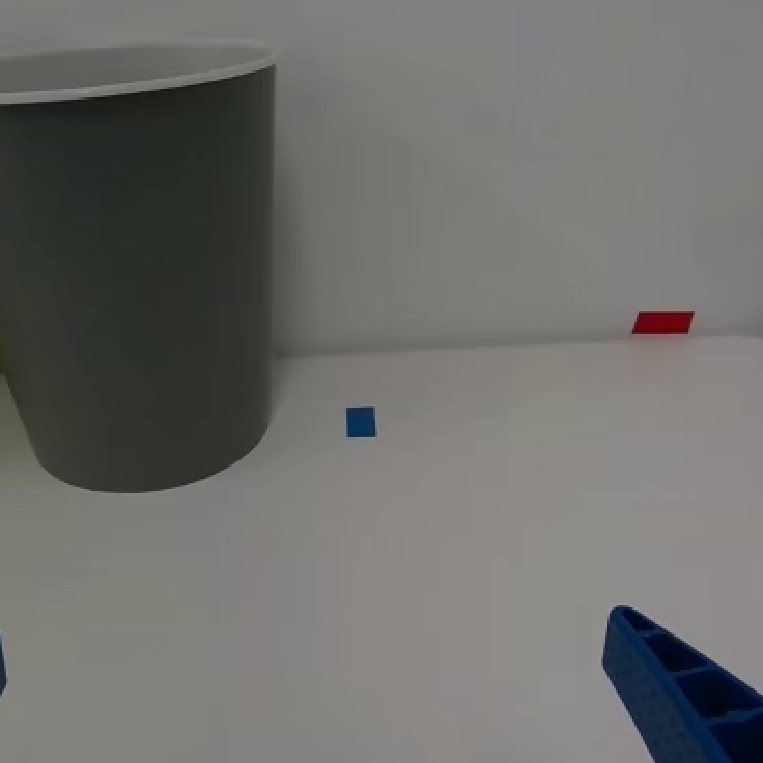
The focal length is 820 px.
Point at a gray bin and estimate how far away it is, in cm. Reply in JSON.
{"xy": [123, 270], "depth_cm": 40.5}
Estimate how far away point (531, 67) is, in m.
0.531
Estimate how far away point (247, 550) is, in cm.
43.3
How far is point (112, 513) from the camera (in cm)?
46.7
